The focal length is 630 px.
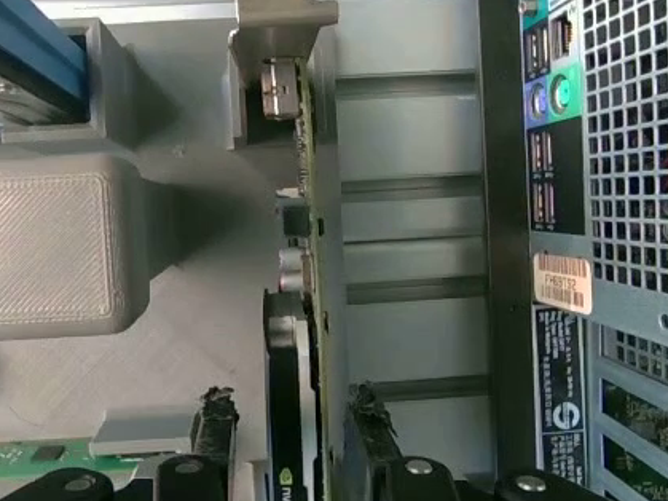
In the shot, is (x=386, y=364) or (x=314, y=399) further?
(x=386, y=364)

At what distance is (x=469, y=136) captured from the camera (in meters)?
0.250

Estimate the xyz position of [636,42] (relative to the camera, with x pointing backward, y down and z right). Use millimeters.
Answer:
(-170, -54, 78)

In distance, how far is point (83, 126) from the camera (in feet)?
0.620

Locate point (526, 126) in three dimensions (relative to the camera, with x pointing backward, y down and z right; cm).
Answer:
(-23.3, -4.5, 6.9)

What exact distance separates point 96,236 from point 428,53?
7.26 inches

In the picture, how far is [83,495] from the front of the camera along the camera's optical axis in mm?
92

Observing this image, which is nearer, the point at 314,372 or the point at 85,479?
the point at 85,479

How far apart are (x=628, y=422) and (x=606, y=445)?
0.020m

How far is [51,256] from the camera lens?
0.093 m

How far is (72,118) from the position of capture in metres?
0.187

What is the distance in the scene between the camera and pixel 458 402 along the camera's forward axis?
0.257m

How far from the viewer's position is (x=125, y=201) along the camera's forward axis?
0.319 ft

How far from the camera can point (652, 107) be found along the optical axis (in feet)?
0.546

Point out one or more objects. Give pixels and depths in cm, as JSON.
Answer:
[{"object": "gpu", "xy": [297, 238], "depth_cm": 16.9}]

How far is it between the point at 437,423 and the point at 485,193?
0.303 ft

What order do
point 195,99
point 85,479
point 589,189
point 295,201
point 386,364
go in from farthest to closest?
point 386,364 > point 195,99 > point 589,189 > point 295,201 > point 85,479

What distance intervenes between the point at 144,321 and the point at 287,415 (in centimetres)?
9.1
